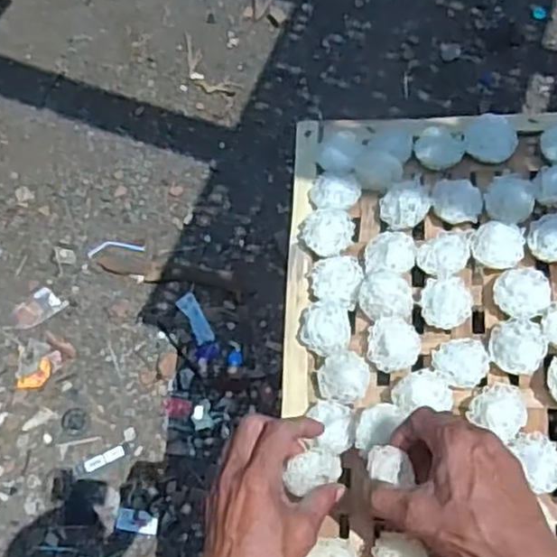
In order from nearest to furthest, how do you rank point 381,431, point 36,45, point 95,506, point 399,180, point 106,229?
point 381,431
point 399,180
point 95,506
point 106,229
point 36,45

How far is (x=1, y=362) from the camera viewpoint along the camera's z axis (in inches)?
55.92

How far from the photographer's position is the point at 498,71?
154.2cm

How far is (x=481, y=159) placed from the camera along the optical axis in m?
0.671

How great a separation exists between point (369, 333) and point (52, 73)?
4.190 ft

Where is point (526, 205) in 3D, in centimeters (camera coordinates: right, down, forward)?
(22.1, -6.5, 62.8)

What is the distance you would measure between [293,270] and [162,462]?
30.50 inches

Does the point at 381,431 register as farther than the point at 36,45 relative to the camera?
No

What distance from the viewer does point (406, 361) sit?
23.60 inches

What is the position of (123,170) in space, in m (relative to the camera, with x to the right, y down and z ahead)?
(-0.329, -0.229, 1.549)

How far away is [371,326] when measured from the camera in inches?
24.52

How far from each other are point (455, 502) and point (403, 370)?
0.173 m

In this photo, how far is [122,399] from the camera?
4.528 feet

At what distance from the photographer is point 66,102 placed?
161.5 cm

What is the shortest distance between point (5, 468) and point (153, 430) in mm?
277

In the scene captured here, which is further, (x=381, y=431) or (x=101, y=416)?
(x=101, y=416)

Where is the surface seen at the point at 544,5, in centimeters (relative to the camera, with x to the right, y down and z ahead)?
(58.7, -59.9, 157.5)

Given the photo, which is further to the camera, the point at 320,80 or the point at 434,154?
the point at 320,80

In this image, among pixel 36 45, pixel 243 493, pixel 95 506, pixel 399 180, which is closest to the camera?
pixel 243 493

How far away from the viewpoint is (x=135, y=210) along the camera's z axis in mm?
1514

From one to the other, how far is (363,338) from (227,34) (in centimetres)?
117.7

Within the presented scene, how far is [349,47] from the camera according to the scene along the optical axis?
1.598 m

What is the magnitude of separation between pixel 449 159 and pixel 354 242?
11.9 cm
